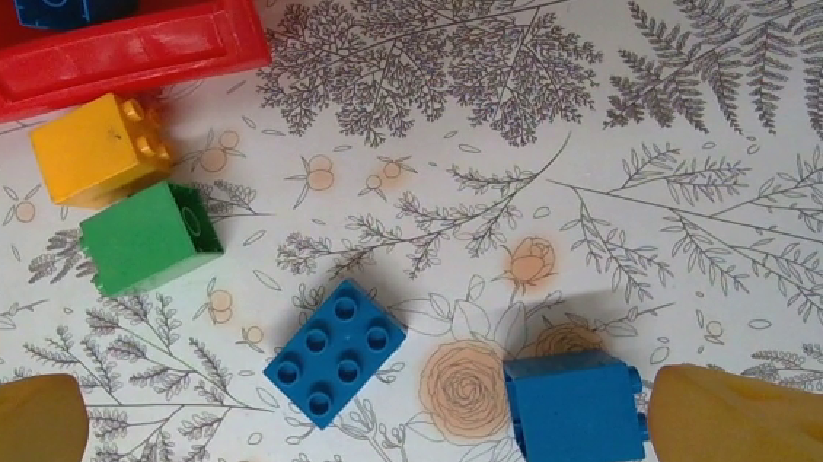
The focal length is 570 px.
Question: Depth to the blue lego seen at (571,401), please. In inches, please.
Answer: 7.5 in

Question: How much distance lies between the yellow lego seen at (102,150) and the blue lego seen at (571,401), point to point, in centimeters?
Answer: 19.4 cm

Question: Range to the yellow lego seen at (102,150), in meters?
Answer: 0.219 m

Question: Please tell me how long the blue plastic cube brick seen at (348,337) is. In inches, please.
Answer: 1.9 in

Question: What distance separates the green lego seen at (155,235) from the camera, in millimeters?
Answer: 213 mm

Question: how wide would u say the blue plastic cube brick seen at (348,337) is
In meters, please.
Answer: 0.031 m

